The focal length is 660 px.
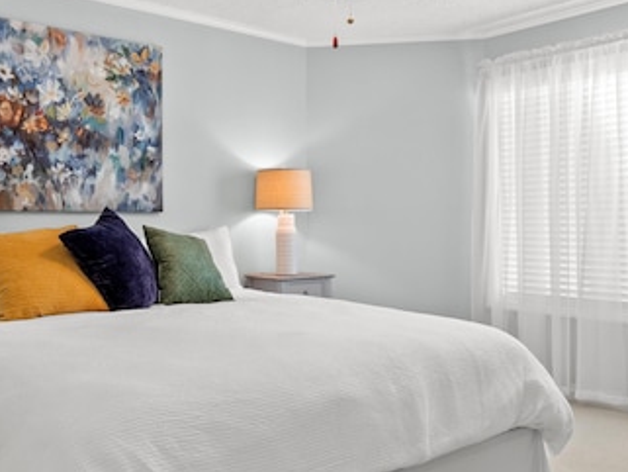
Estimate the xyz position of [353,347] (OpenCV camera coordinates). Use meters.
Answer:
(0.12, 0.36, 2.19)

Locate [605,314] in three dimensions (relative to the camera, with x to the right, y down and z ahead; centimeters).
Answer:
(177, 48, 431)

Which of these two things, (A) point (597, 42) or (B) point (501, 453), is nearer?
(B) point (501, 453)

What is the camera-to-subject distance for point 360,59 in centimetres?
505

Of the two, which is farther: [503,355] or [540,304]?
[540,304]

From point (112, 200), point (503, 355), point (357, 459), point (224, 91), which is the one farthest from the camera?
point (224, 91)

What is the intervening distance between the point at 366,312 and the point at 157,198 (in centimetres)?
178

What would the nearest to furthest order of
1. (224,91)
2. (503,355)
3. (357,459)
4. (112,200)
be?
(357,459) → (503,355) → (112,200) → (224,91)

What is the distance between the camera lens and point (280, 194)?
14.6 feet

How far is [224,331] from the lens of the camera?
93.7 inches

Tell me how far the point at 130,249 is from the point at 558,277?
2844 mm

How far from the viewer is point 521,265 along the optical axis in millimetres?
4692

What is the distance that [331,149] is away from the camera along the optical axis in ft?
16.8

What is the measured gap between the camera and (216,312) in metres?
2.87

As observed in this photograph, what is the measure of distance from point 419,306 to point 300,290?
3.48 ft

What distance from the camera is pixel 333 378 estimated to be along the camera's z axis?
6.48 ft

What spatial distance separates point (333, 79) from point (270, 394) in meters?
3.67

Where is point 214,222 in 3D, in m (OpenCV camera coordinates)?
(-0.69, -0.09, 4.46)

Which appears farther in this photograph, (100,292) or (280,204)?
(280,204)

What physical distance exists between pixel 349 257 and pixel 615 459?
7.48ft

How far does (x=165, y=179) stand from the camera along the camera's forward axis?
13.6 ft

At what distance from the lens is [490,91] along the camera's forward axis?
190 inches

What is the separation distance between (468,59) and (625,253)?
1.73 metres
